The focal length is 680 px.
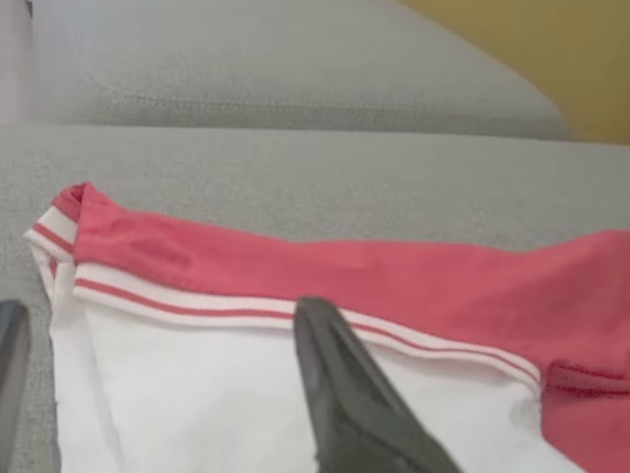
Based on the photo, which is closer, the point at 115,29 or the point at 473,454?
the point at 473,454

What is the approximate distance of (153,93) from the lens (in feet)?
1.981

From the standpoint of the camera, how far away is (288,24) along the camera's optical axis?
770 mm

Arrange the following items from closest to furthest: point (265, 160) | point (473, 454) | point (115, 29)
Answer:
point (473, 454) < point (265, 160) < point (115, 29)

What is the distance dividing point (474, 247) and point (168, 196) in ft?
0.477

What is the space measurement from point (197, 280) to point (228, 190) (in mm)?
121

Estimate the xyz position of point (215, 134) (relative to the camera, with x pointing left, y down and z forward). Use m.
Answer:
(0.065, -0.067, 0.443)

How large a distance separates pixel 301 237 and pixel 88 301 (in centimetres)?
12.7

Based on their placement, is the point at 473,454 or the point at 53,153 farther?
the point at 53,153

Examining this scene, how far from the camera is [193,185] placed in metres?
0.358

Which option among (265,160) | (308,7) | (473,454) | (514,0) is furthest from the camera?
(514,0)

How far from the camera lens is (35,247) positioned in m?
0.252

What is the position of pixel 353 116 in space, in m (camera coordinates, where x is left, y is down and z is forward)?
(-0.034, -0.115, 0.677)

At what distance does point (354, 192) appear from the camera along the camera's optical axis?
1.282 ft

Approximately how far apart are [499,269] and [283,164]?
0.158 meters

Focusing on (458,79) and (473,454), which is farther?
(458,79)

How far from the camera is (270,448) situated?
202 millimetres

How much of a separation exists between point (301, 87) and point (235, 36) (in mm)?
105

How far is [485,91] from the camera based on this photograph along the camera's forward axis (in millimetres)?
770

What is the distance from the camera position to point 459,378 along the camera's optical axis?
0.774 ft

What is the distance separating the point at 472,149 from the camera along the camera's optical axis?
20.15 inches

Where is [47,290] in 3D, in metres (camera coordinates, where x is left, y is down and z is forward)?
(0.102, 0.020, 0.245)

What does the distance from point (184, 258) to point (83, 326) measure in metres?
0.046
